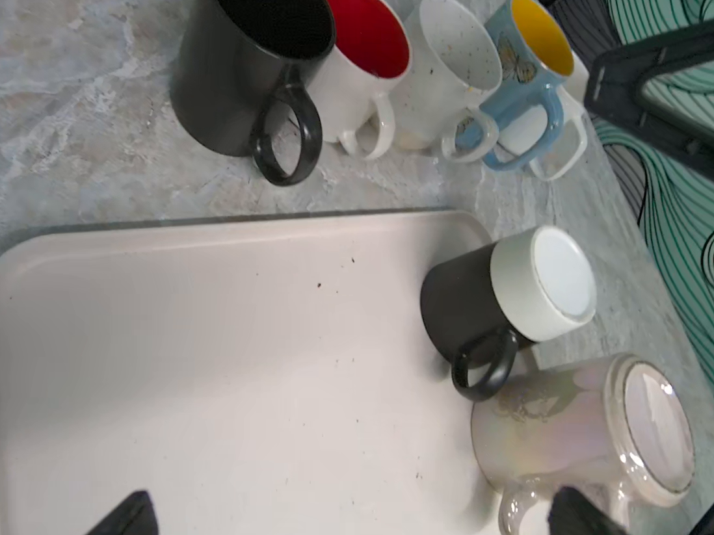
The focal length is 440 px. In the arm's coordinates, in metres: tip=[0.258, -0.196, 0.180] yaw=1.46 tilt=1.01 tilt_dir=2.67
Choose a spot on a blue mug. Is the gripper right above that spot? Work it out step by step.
Blue mug: pixel (531, 88)
Where the gripper would land: (186, 498)
Offset right in the image ≈ 0.228 m
Offset up in the image ≈ 0.296 m
Image right, in the arm's axes = (cos(yaw), sin(yaw)) = (cos(1.46), sin(1.46)) = (0.111, 0.994)
Image up, in the arm's axes = (-sin(yaw), cos(yaw)) = (-0.994, 0.111)
Move = offset right × image right + offset up × image up = 0.228 × (0.111, 0.994) + 0.296 × (-0.994, 0.111) = (-0.269, 0.259) m
Goal = tip + move = (0.258, -0.196) + (-0.269, 0.259) = (-0.011, 0.063) m
Length of the move = √((-0.269)² + 0.259²) = 0.373 m
Lined up (within 0.02 m)? 0.373 ≥ 0.02, so no
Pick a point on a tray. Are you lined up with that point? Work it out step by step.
Tray: pixel (214, 365)
Where the gripper would land: (186, 498)
Offset right in the image ≈ 0.007 m
Offset up in the image ≈ 0.065 m
Image right, in the arm's axes = (cos(yaw), sin(yaw)) = (cos(1.46), sin(1.46)) = (0.111, 0.994)
Image up, in the arm's axes = (-sin(yaw), cos(yaw)) = (-0.994, 0.111)
Move = offset right × image right + offset up × image up = 0.007 × (0.111, 0.994) + 0.065 × (-0.994, 0.111) = (-0.064, 0.014) m
Goal = tip + move = (0.258, -0.196) + (-0.064, 0.014) = (0.194, -0.182) m
Length of the move = √((-0.064)² + 0.014²) = 0.066 m
Lined up (within 0.02 m)? 0.066 ≥ 0.02, so no
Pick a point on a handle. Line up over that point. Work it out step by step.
Handle: pixel (492, 381)
Where the gripper would land: (186, 498)
Offset right in the image ≈ 0.179 m
Offset up in the image ≈ 0.063 m
Image right, in the arm's axes = (cos(yaw), sin(yaw)) = (cos(1.46), sin(1.46)) = (0.111, 0.994)
Image up, in the arm's axes = (-sin(yaw), cos(yaw)) = (-0.994, 0.111)
Move = offset right × image right + offset up × image up = 0.179 × (0.111, 0.994) + 0.063 × (-0.994, 0.111) = (-0.043, 0.185) m
Goal = tip + move = (0.258, -0.196) + (-0.043, 0.185) = (0.215, -0.011) m
Length of the move = √((-0.043)² + 0.185²) = 0.190 m
Lined up already (within 0.02 m)? 0.190 ≥ 0.02, so no
